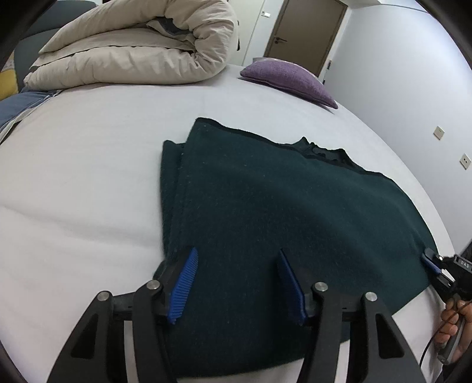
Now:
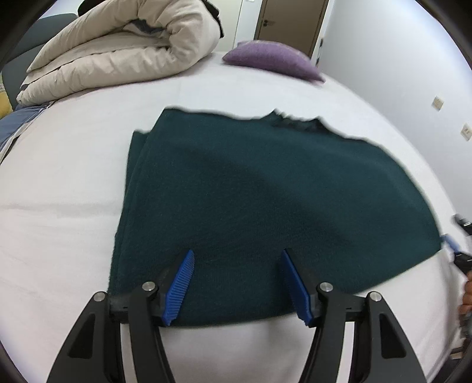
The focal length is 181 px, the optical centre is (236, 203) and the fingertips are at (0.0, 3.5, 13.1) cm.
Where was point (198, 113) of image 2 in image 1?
[236, 131]
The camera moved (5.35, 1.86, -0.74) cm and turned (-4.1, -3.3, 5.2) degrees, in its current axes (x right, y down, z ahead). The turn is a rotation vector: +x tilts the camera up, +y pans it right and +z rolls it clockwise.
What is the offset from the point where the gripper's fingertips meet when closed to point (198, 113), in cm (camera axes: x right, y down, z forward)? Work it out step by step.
Same point in image 1: (236, 131)
Lens distortion: too large to triangulate
Depth ≈ 24.2 cm
Right of the camera ≈ -5.6 cm
Down from the camera ≈ -13.3 cm
From the fingertips = (right, down, depth) - fingertips = (-5.6, -13.3, 24.2) - (0.0, 3.5, 13.1) = (-5.6, -16.8, 11.1) cm
Between the fingers? no
